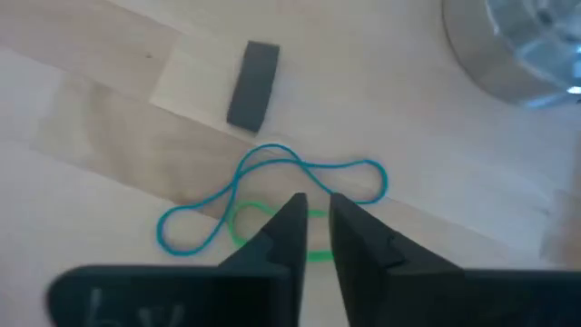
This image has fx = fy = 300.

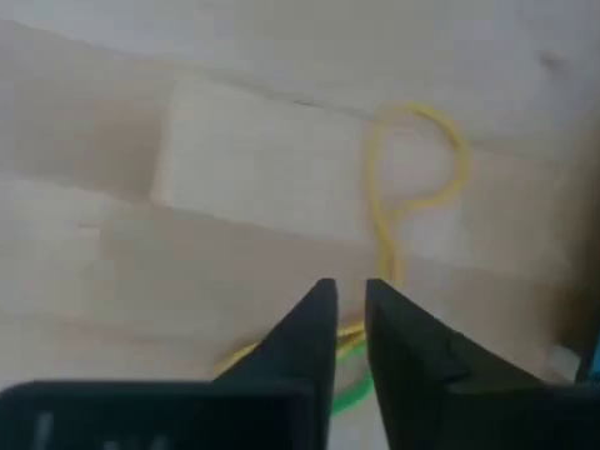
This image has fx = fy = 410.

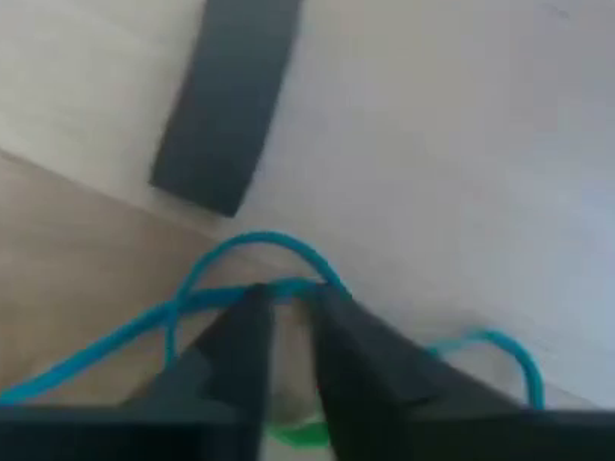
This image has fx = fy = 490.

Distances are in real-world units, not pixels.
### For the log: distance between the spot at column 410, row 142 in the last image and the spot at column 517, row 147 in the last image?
2.5 cm

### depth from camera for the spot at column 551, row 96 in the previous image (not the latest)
14.9 cm

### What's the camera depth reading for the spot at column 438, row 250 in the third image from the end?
18.1 cm

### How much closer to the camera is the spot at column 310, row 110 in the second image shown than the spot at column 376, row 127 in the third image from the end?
4.4 cm

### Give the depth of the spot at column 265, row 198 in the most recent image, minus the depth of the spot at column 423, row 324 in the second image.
2.2 cm

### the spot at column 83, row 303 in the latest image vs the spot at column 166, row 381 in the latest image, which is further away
the spot at column 83, row 303 in the latest image

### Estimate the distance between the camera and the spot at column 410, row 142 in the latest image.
10.4 cm

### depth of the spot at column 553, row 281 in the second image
16.2 cm

